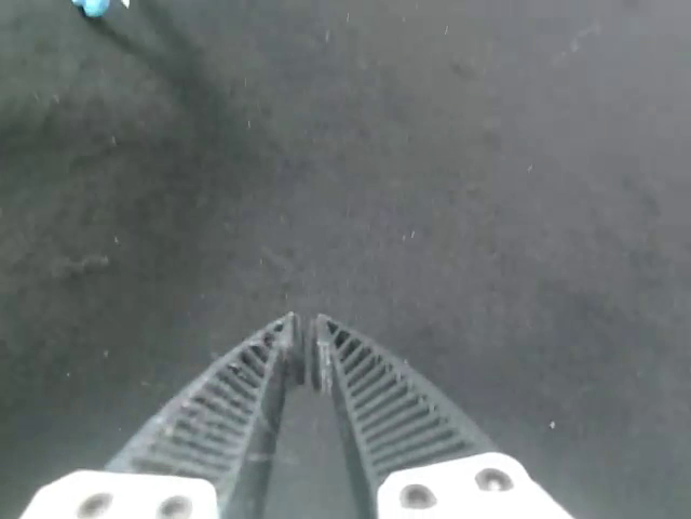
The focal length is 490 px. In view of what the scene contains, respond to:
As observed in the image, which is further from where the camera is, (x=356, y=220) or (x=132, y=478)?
(x=356, y=220)

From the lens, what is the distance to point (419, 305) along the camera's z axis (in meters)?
0.212

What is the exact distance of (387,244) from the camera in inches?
8.62

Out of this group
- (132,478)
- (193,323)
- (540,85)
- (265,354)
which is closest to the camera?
(132,478)

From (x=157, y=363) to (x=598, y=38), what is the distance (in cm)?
28.4

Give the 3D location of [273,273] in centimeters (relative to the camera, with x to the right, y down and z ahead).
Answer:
(-2.8, 0.8, 20.7)

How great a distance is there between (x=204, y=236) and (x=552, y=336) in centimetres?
15.7

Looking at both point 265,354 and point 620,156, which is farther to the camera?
point 620,156

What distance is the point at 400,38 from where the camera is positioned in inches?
10.10

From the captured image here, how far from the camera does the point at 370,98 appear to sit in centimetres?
24.1

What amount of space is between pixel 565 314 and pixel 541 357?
24 mm

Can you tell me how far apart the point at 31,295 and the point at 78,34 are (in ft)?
0.415

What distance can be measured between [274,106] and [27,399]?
158mm

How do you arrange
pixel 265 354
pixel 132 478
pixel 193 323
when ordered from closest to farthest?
pixel 132 478, pixel 265 354, pixel 193 323

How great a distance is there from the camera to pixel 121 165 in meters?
0.213

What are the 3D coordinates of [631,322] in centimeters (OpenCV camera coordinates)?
(13.2, 3.1, 22.4)

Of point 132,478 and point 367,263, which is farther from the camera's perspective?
point 367,263

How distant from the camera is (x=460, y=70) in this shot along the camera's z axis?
256 millimetres

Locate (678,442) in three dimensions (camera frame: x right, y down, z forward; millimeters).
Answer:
(145, 81, 209)

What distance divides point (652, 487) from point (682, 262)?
0.347 ft

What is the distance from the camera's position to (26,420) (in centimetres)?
17.6

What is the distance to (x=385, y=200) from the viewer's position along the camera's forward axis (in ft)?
0.740

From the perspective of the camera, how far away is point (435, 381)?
0.203 m
